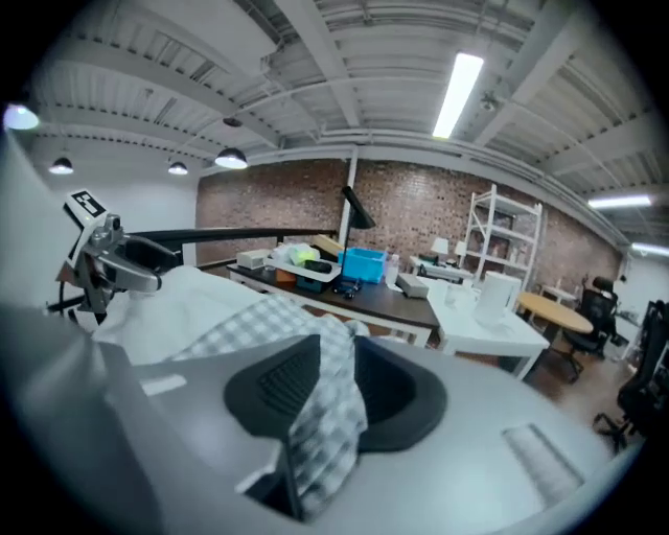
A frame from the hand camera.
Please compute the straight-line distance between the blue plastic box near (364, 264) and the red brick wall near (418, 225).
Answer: Straight line: 2.04 m.
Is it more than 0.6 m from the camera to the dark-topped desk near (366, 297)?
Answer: Yes.
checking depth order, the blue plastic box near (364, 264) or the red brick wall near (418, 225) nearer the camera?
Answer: The nearer one is the blue plastic box.
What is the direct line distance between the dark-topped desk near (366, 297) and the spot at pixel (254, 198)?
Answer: roughly 3.99 m
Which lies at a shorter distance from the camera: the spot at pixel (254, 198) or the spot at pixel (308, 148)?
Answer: That's the spot at pixel (308, 148).
